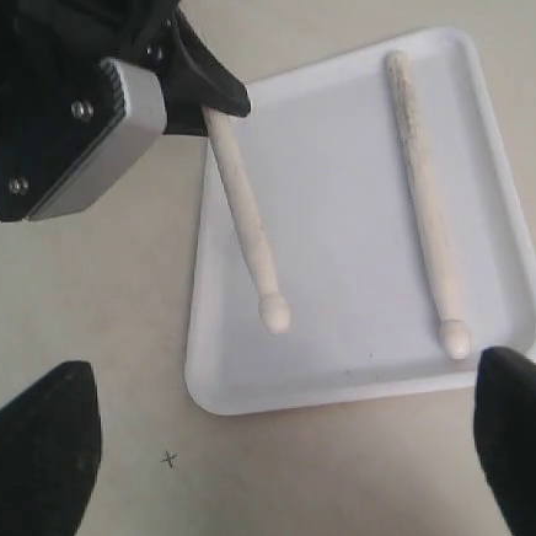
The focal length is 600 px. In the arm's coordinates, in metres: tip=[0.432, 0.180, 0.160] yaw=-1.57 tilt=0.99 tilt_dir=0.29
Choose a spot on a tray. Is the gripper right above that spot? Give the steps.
Tray: at (352, 352)
Where the gripper would land: (444, 528)
Offset right in the image ≈ -0.036 m
Offset up in the image ≈ 0.087 m
Image right, in the arm's axes = (cos(yaw), sin(yaw)) = (cos(-1.57), sin(-1.57)) = (0.001, -1.000)
Image up, in the arm's axes = (-sin(yaw), cos(yaw)) = (1.000, 0.001)
Move = offset right × image right + offset up × image up = -0.036 × (0.001, -1.000) + 0.087 × (1.000, 0.001) = (0.087, 0.036) m
New position = tip + move = (0.432, 0.180) + (0.087, 0.036) = (0.519, 0.216) m
Length of the move = √(0.087² + 0.036²) = 0.094 m
Lined up (within 0.02 m)? 0.094 ≥ 0.02, so no
